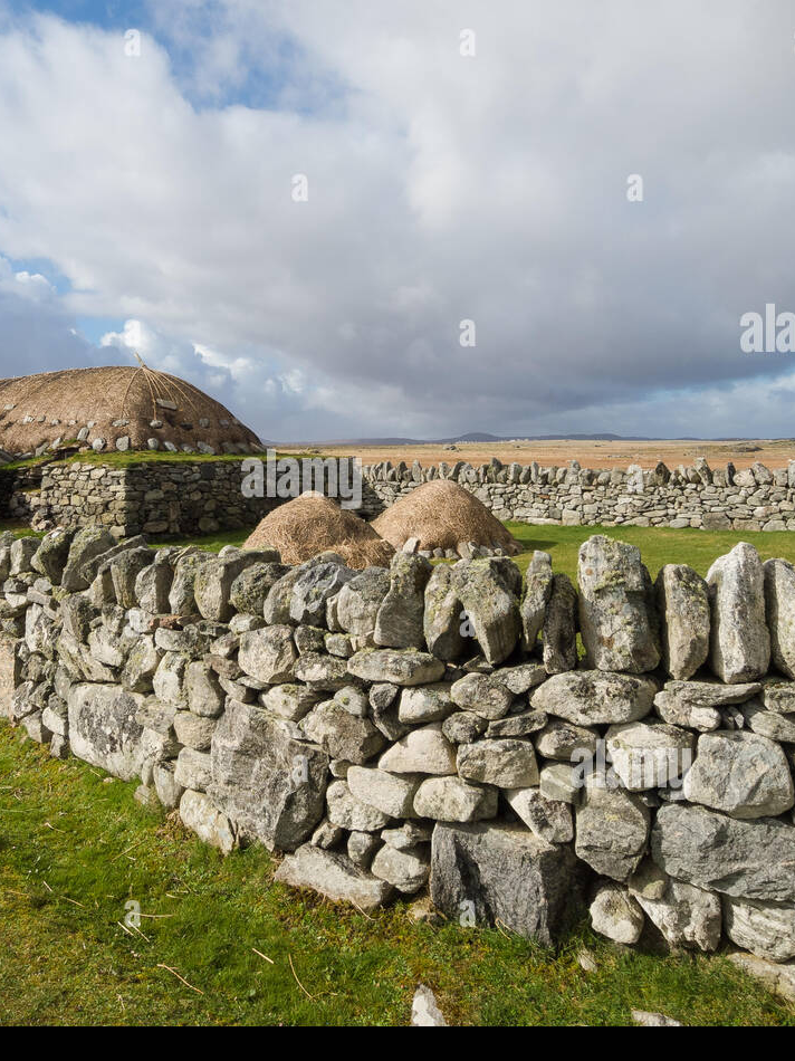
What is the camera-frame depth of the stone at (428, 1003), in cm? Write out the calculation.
Opposite edges: (423, 983), (423, 1026)
True span across the line of sight ≈ 21.9 cm
Span in pixels = 1026 - 983 = 43 px
Focal length ≈ 760 px
Distance = focal length × true span / span in pixels = 760 × 21.9 / 43 = 387.1 cm
